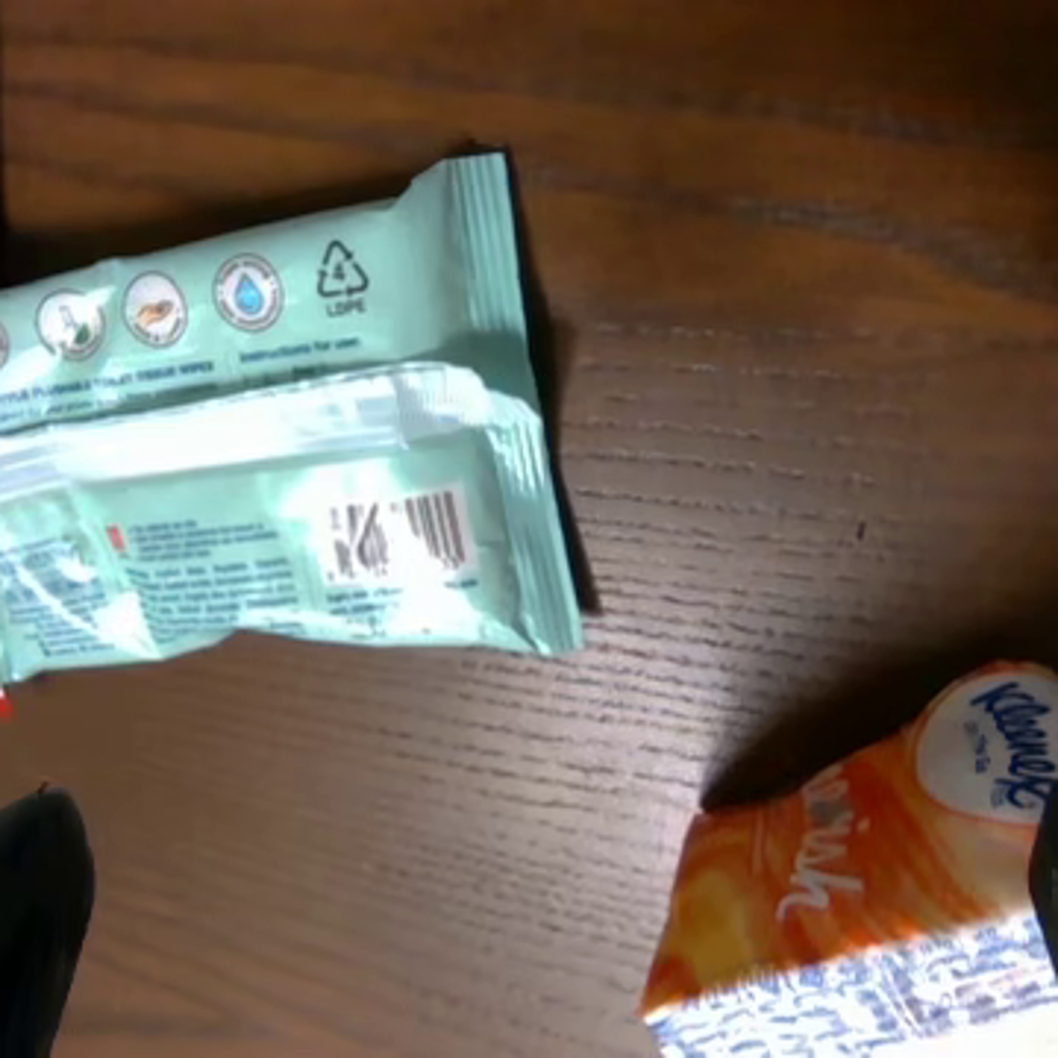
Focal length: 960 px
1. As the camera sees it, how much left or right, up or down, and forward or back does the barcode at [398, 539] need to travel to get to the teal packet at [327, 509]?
1.3 centimeters to the left, 0.5 centimeters up and 0.1 centimeters forward
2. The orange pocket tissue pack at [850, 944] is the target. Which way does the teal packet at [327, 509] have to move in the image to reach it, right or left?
right
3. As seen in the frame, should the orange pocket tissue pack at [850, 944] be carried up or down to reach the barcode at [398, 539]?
up
